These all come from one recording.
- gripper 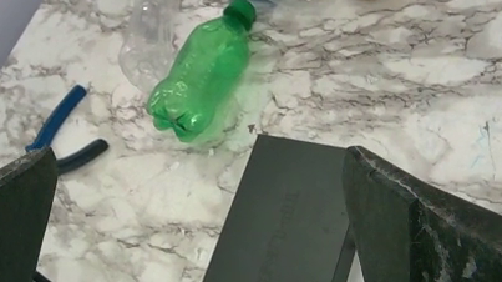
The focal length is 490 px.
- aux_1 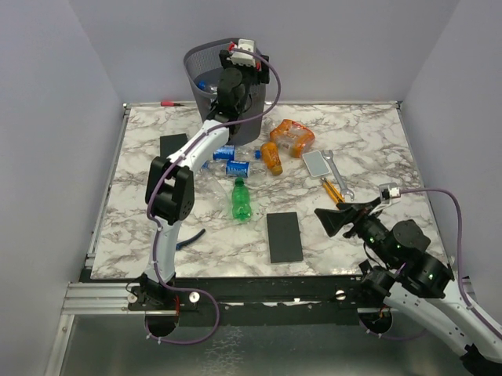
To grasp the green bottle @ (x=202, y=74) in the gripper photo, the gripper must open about 6.2 centimetres.
